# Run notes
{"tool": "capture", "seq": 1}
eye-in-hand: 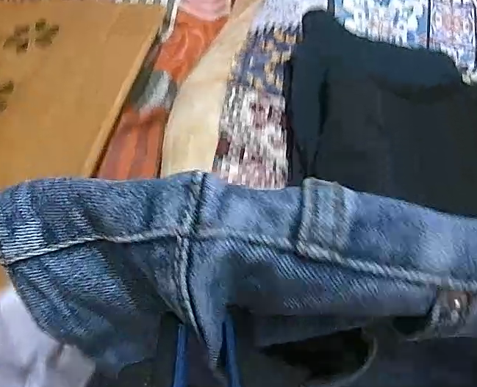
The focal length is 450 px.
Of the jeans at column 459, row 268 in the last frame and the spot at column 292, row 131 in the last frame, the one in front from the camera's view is the jeans at column 459, row 268 in the last frame.
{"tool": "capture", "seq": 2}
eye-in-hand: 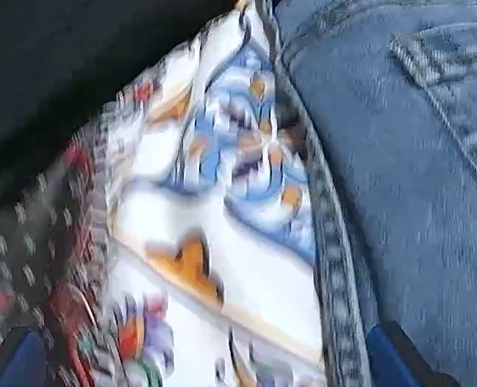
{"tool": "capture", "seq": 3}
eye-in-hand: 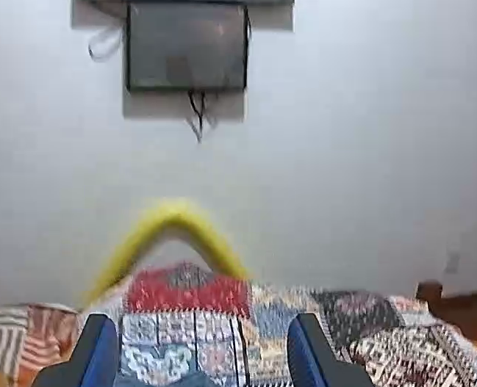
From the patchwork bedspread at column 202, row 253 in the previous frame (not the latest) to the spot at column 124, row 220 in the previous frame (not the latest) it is 4.4 cm.
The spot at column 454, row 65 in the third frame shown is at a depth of 165.9 cm.
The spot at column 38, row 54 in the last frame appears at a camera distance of 134.3 cm.
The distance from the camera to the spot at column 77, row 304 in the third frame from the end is 11.4 cm.
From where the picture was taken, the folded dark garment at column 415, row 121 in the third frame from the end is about 36.9 cm away.
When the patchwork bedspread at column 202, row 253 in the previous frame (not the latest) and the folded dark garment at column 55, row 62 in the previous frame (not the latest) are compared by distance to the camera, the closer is the patchwork bedspread.
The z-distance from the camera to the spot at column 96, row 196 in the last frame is 150.3 cm.
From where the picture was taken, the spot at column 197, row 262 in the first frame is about 10.6 cm away.
